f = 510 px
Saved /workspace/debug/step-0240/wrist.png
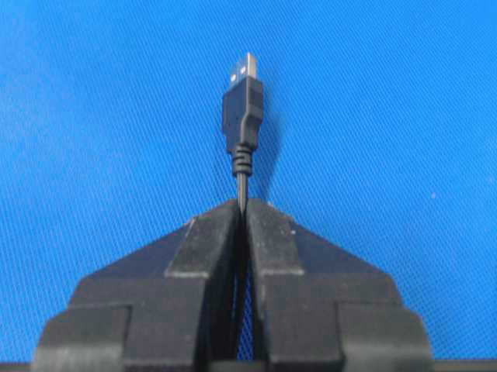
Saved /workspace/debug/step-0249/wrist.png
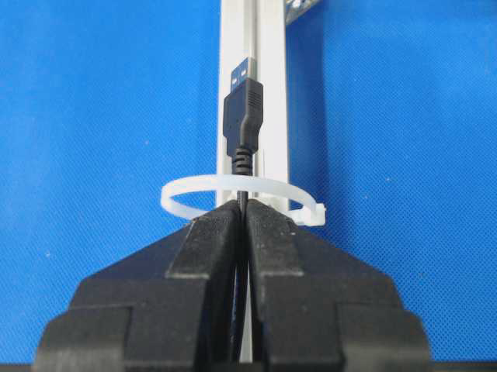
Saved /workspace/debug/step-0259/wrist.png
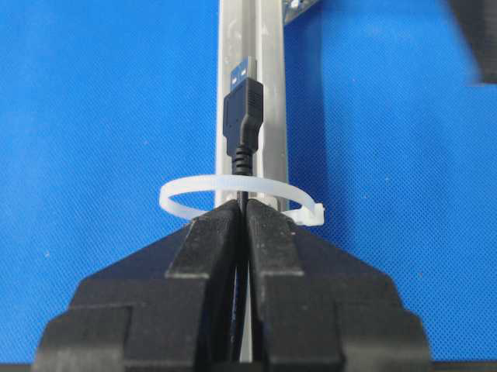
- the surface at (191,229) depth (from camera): 119mm
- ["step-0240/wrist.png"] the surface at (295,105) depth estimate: 167mm
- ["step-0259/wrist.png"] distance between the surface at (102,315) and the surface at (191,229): 48mm
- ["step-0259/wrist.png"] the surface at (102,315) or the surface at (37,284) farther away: the surface at (37,284)
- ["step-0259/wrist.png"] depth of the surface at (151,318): 71mm
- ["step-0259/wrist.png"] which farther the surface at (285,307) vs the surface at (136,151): the surface at (136,151)
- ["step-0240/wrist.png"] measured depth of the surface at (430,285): 142mm
